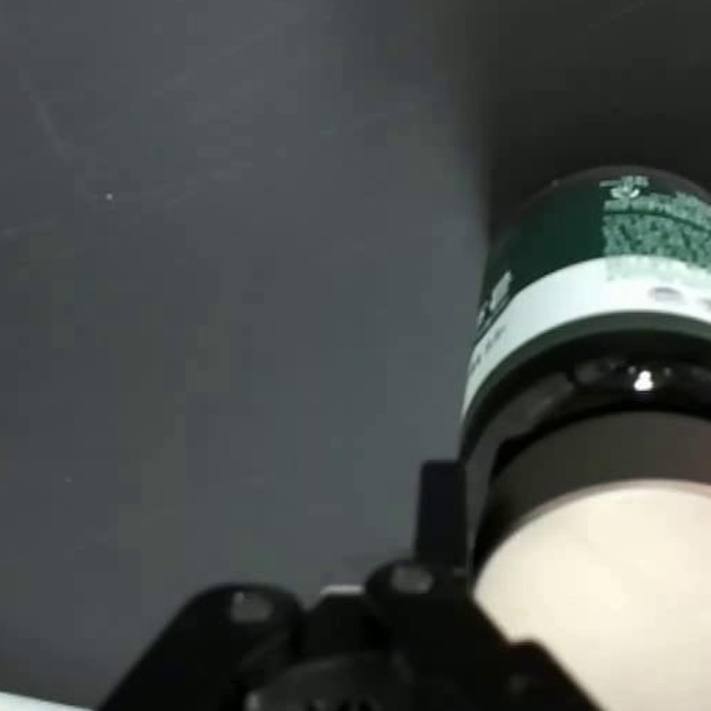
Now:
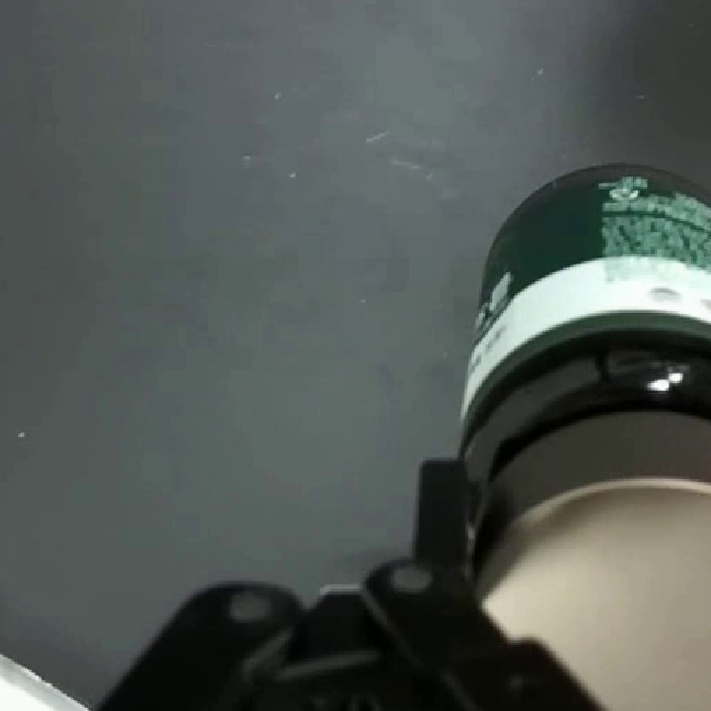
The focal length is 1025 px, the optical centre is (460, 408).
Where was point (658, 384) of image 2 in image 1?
moved
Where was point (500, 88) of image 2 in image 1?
out of view
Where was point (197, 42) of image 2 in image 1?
out of view
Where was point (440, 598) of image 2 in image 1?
on the gripper
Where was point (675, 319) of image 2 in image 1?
moved
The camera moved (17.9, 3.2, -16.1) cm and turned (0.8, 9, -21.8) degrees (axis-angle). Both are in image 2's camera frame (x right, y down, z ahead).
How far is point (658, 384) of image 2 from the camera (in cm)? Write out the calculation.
In image 1: it moved, so can't triangulate
Depth ≈ 16.1 cm
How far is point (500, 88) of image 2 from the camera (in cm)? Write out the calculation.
In image 1: out of view, so can't triangulate
Depth ≈ 38.3 cm
